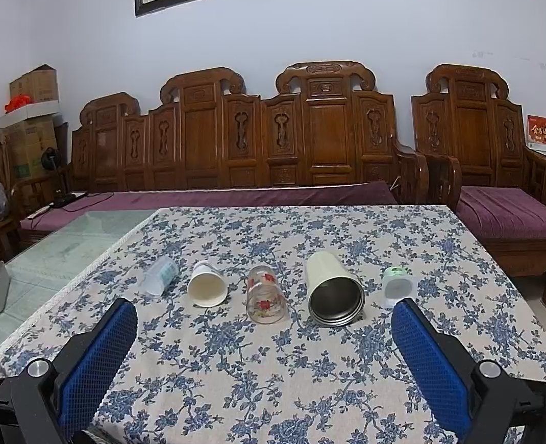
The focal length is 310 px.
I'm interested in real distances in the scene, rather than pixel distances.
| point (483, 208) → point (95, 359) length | 1.335 metres |
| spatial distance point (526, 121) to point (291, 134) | 1.402 metres |
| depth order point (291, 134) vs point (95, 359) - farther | point (291, 134) |
